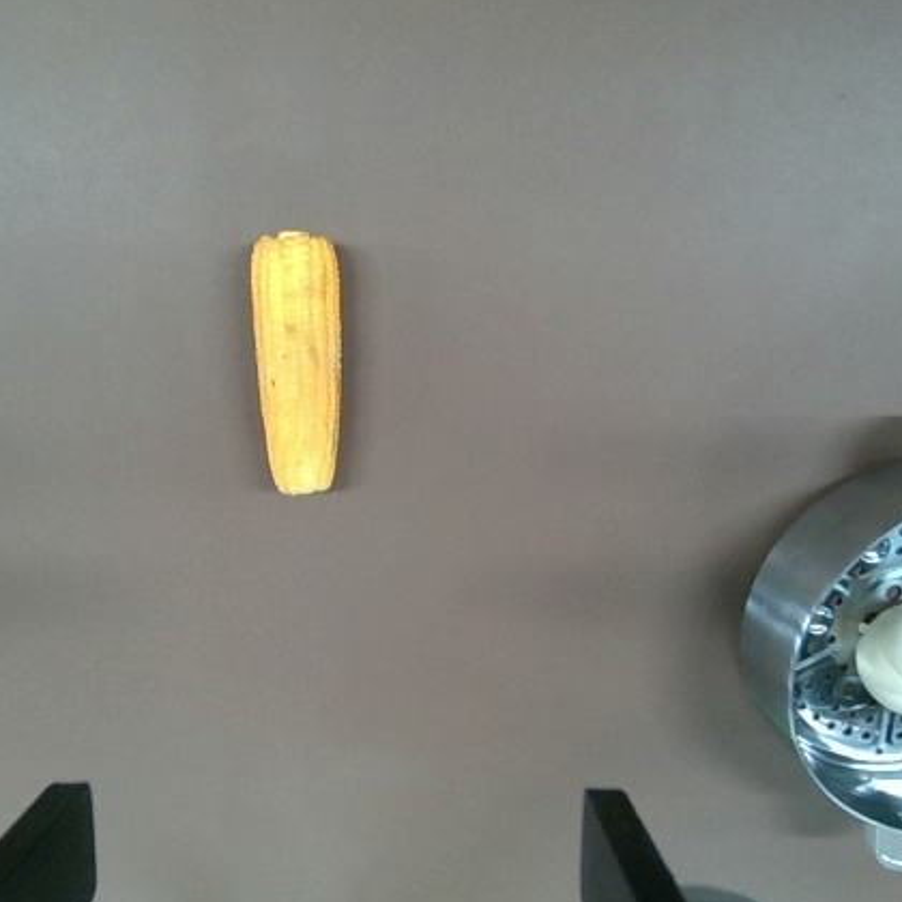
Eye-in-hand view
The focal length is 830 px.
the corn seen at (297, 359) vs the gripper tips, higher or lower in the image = higher
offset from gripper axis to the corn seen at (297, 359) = left 4.6 centimeters, then up 10.7 centimeters
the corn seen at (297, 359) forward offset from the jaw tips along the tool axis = 33.4 centimeters
